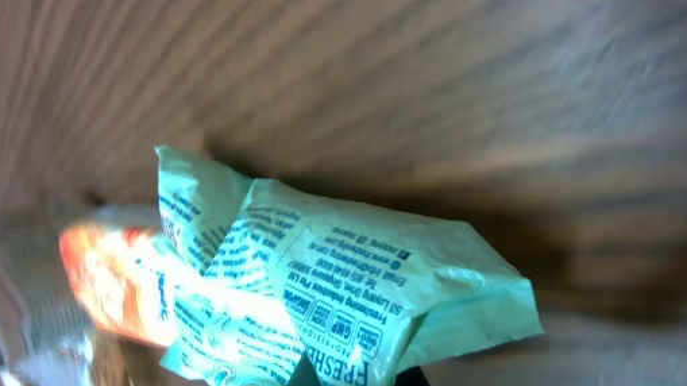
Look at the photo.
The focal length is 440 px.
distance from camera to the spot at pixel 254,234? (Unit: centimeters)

~10 centimeters

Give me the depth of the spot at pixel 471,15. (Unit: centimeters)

~8 centimeters

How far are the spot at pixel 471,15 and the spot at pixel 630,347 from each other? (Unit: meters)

~0.07 meters

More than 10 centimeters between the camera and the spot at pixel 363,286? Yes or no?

no

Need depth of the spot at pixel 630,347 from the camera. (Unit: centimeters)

~8 centimeters

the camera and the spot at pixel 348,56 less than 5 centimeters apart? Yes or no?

no

